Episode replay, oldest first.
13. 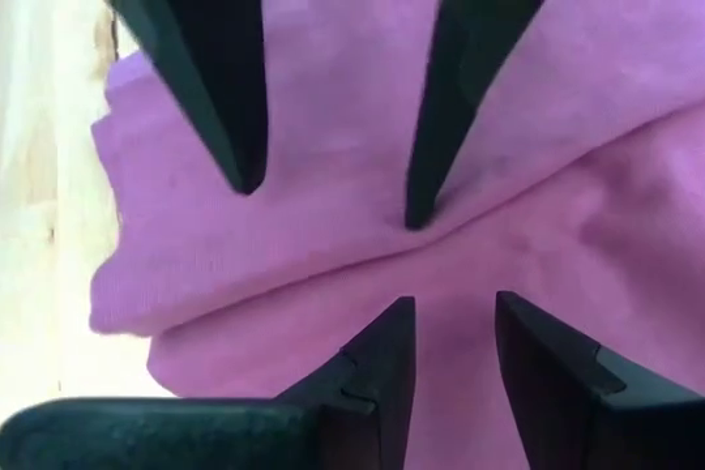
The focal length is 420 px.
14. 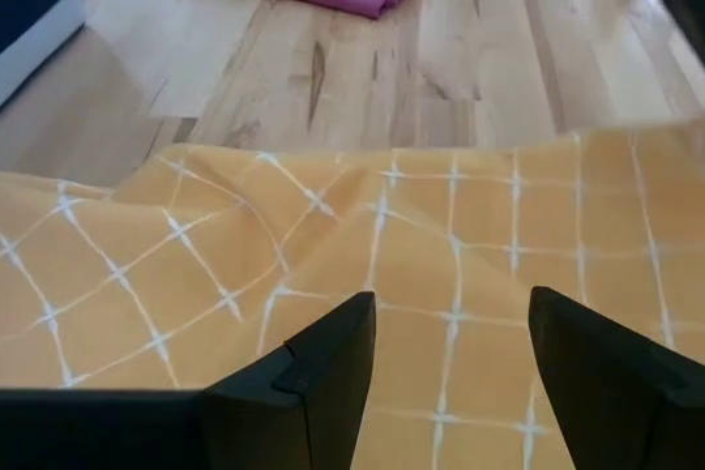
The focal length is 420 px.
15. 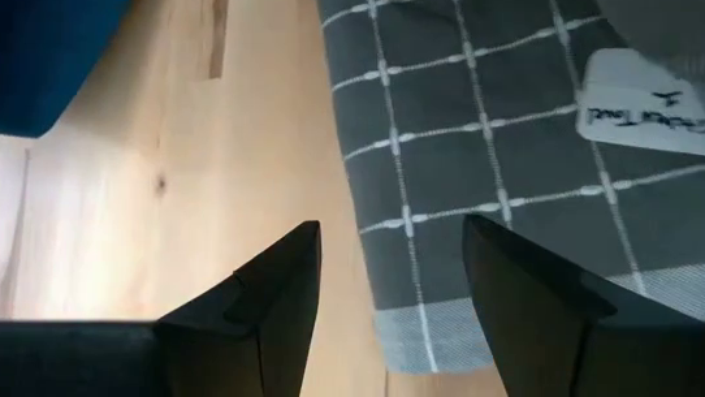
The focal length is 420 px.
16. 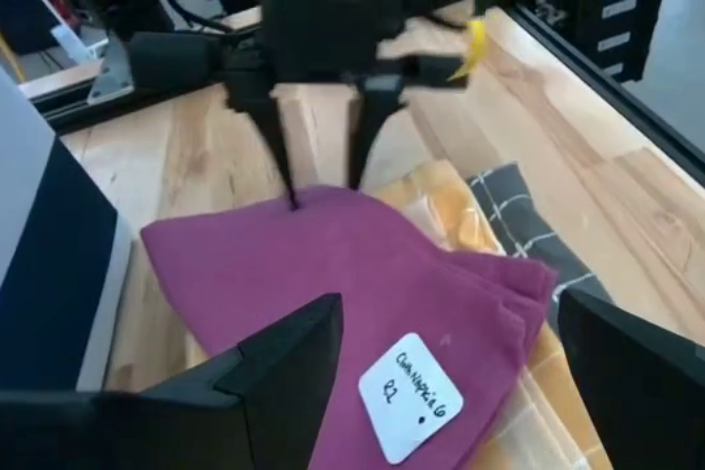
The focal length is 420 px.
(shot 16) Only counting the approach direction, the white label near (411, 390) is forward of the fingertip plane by six centimetres.
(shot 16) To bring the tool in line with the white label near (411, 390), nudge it left.
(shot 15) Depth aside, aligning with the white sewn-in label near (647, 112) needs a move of eight centimetres right and three centimetres up.
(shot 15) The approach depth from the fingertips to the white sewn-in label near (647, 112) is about four centimetres.
